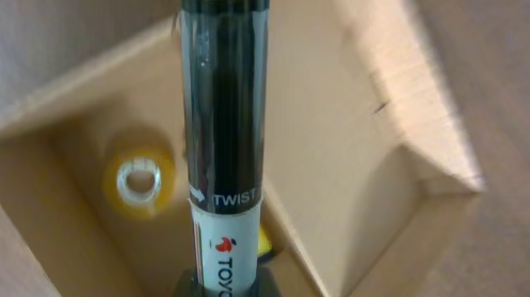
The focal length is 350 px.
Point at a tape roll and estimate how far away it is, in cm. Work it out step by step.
Position in the image: (139, 203)
Edge pixels: (103, 183), (173, 183)
Size in pixels = 173 - 103 = 70 px
Real size ≈ 5.5 cm
Distance from the camera = focal length * real size / size in pixels = 350 * 5.5 / 70 = 27.5 cm
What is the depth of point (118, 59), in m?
0.181
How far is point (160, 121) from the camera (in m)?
0.286
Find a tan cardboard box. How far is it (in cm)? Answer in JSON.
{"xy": [373, 180], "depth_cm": 24.1}
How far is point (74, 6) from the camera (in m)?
0.270
